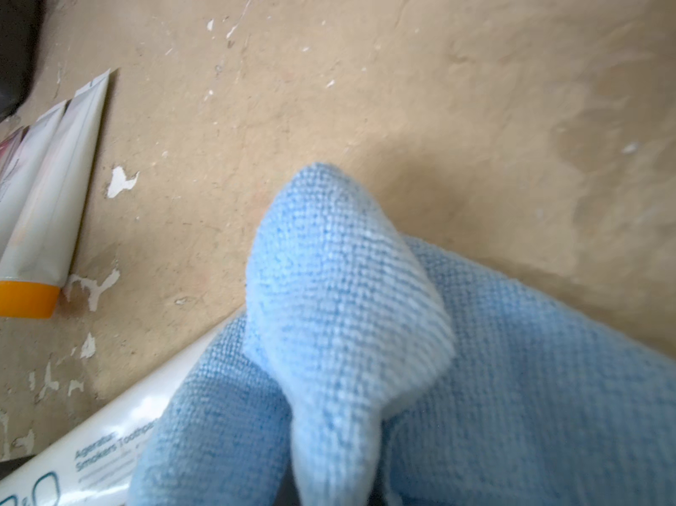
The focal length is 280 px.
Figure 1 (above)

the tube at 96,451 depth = 0.108 metres
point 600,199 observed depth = 0.087 metres
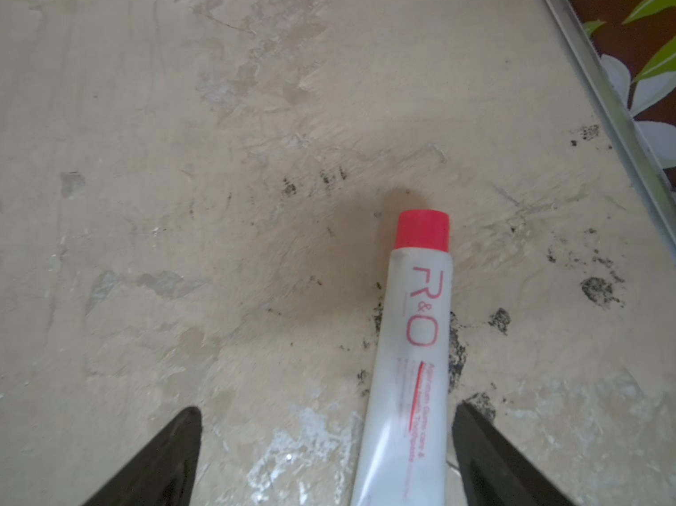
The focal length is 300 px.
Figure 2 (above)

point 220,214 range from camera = 0.184 metres
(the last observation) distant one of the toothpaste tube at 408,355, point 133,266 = point 133,266
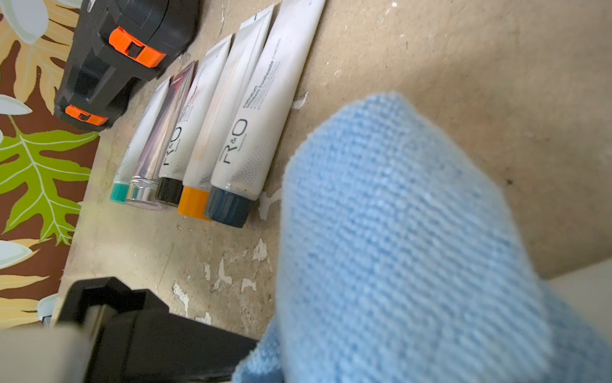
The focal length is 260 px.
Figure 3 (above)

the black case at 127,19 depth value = 0.281 metres
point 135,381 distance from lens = 0.090 metres
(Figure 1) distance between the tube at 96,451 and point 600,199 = 0.195 metres
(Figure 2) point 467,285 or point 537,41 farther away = point 537,41
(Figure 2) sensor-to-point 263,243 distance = 0.181 metres
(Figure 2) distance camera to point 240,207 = 0.186 metres
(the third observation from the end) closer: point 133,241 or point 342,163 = point 342,163
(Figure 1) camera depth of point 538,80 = 0.099 metres
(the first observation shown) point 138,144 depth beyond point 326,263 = 0.115 metres
